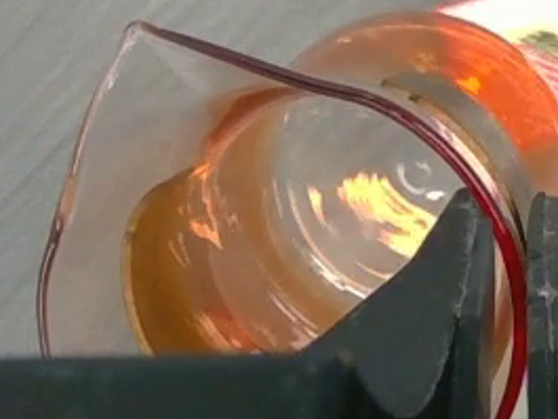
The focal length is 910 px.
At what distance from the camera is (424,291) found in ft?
0.320

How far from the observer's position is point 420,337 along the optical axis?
0.085 m

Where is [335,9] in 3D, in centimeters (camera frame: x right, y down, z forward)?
(2.4, -8.6, 39.5)

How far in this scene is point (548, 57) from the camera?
0.338 metres

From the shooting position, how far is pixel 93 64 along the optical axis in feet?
1.477

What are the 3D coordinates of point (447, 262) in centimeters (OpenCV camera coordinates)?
(1.9, 0.6, 10.6)

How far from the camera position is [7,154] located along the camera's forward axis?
47.3 cm

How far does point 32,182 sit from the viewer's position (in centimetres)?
46.7

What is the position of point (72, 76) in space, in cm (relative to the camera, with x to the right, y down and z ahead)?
(-9.2, -6.3, 45.5)

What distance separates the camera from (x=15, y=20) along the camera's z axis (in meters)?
0.468

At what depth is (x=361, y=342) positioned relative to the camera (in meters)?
0.086

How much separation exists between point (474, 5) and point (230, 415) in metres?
0.334

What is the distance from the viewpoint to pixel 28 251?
47.1 cm
